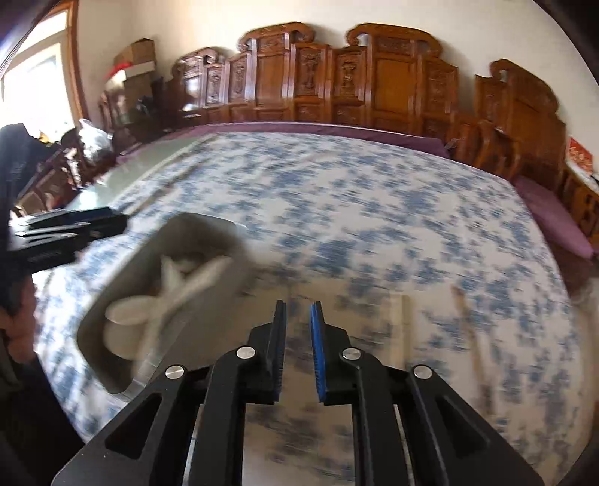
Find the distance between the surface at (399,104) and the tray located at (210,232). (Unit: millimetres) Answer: Roughly 1178 mm
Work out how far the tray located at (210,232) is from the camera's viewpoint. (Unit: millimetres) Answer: Roughly 269 mm
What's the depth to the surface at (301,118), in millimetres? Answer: Roughly 1178 mm
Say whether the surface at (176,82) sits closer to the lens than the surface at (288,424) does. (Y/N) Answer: N
